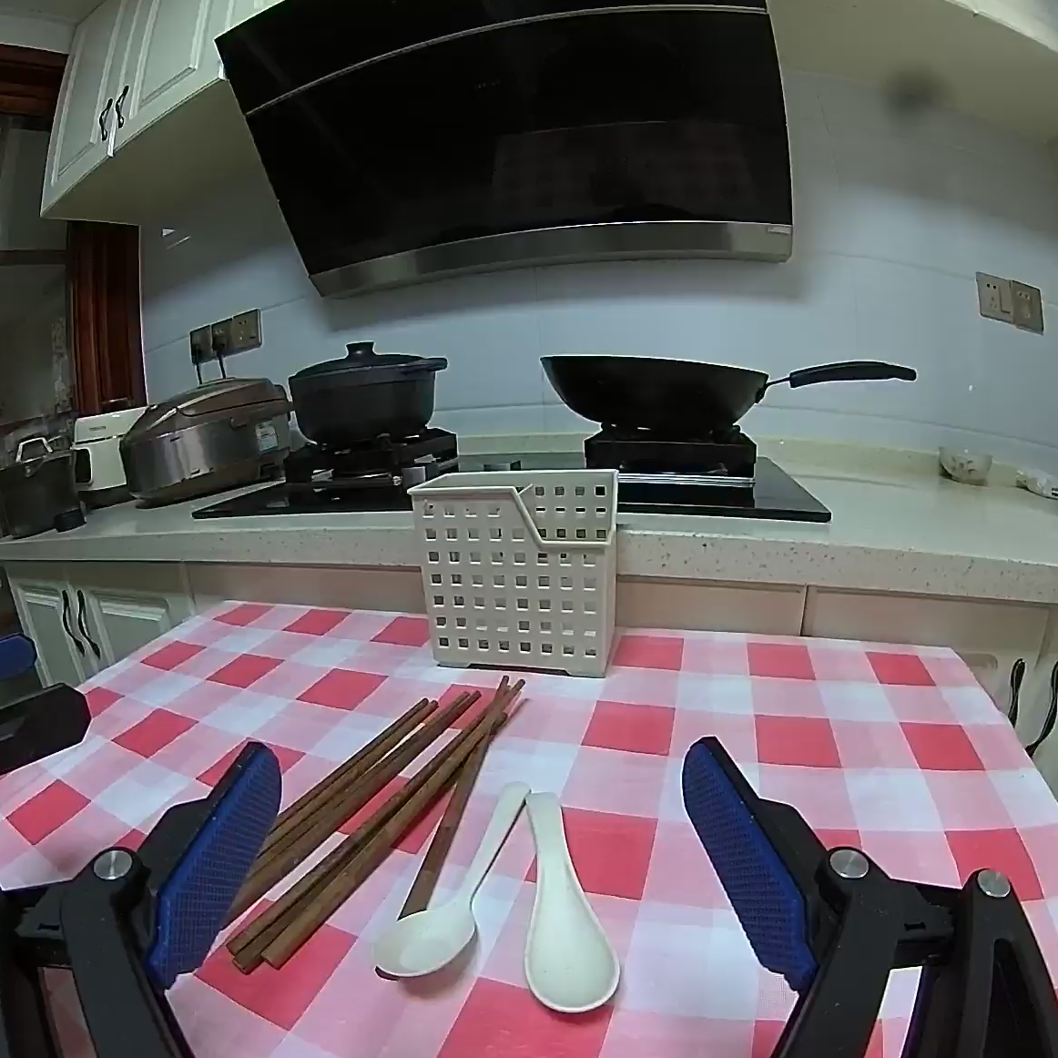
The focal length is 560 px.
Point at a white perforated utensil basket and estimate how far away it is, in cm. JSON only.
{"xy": [517, 551], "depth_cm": 40.3}
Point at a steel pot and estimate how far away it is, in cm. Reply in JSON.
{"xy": [366, 394], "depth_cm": 74.5}
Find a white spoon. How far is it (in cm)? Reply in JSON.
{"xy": [432, 937], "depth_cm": 20.7}
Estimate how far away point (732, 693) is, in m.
0.378
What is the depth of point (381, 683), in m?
0.442
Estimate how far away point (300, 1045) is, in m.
0.156
